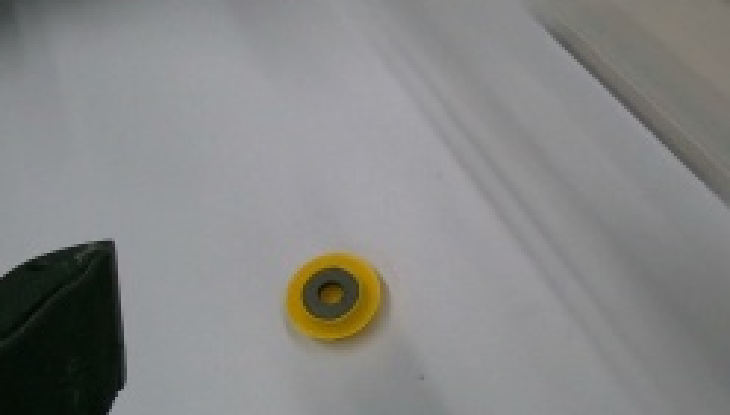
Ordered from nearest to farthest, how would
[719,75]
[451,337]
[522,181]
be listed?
[719,75] < [451,337] < [522,181]

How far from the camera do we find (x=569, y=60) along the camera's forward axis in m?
0.245

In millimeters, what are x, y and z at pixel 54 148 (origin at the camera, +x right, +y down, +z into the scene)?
(-127, -24, 260)

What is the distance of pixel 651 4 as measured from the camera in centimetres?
17.6

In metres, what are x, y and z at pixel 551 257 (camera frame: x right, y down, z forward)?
(0.058, 0.016, 0.199)

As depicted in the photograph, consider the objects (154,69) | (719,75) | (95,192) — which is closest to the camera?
(719,75)

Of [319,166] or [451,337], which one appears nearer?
[451,337]

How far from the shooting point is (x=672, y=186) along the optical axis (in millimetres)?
207

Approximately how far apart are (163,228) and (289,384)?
7.8 centimetres

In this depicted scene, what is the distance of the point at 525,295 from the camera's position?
7.62 inches

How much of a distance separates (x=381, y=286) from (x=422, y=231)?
24 millimetres

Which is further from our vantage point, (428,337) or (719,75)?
(428,337)

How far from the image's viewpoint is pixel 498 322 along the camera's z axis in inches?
7.48

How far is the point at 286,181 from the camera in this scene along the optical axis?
232mm

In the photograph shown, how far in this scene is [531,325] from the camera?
0.617 feet

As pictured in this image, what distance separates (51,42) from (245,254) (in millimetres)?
164

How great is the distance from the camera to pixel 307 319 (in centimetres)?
19.7

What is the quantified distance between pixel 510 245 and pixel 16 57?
24.4 centimetres

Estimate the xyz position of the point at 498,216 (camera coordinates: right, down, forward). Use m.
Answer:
(0.044, 0.003, 0.211)

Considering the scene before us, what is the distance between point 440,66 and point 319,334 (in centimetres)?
12.0

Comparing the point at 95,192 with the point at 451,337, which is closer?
the point at 451,337

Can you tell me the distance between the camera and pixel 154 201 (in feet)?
0.776

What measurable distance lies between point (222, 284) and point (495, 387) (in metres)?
0.094
